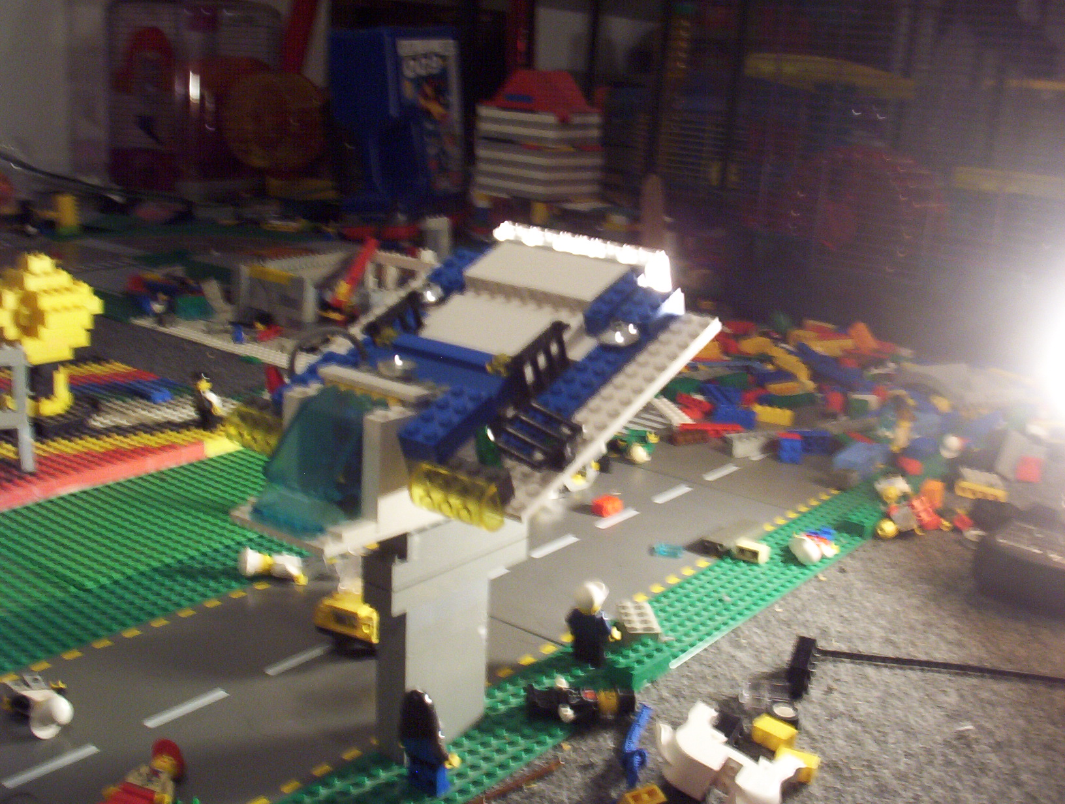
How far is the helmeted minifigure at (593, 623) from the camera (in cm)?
55.7
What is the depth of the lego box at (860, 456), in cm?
85.5
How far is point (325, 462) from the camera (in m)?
0.417
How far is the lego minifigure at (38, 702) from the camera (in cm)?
50.3
